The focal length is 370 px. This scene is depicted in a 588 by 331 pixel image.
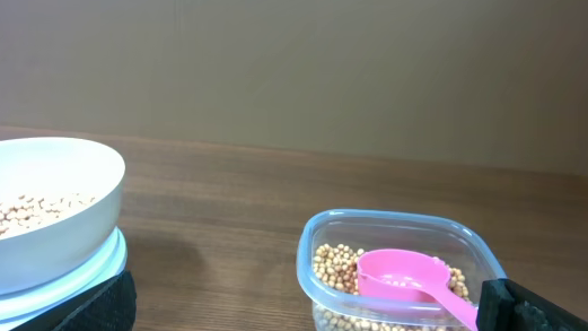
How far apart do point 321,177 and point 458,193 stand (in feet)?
0.681

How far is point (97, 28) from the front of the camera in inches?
22.41

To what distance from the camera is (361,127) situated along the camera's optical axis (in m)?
0.614

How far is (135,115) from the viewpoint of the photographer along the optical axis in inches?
24.84

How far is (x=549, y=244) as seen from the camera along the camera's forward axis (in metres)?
0.434

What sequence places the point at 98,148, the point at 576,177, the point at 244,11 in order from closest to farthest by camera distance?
the point at 98,148 < the point at 244,11 < the point at 576,177

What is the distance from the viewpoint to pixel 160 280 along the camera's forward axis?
35.0 cm

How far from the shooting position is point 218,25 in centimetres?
55.4

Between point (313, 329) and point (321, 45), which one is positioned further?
point (321, 45)

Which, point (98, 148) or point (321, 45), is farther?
point (321, 45)

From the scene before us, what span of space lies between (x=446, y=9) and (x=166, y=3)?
0.413m

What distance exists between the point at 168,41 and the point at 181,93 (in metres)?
0.082

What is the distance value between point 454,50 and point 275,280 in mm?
435

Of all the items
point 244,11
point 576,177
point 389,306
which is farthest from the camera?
point 576,177

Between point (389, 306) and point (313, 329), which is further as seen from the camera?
point (313, 329)

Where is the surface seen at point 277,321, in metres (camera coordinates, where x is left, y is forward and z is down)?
(0.014, 0.315, 0.133)

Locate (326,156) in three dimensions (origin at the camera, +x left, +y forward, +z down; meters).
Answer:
(-0.057, 0.624, -0.016)

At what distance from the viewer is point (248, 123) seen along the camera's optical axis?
2.048 feet

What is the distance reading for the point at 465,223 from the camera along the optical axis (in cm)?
46.6

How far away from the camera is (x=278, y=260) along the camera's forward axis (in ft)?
1.262

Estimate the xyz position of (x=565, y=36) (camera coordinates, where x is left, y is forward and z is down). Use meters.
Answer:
(-0.413, 0.526, -0.195)

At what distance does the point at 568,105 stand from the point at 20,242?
0.723 metres

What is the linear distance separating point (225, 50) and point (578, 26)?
0.536 m
